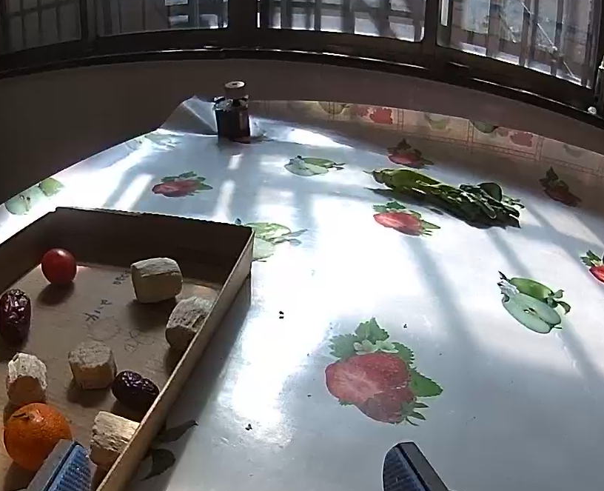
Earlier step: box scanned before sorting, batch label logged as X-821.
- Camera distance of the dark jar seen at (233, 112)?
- roughly 0.745 m
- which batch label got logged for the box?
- X-821
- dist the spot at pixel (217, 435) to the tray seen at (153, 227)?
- roughly 0.209 m
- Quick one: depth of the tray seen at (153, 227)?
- roughly 0.377 m
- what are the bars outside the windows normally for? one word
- security
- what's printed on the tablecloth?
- strawberries and green apples
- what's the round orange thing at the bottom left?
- an orange citrus fruit
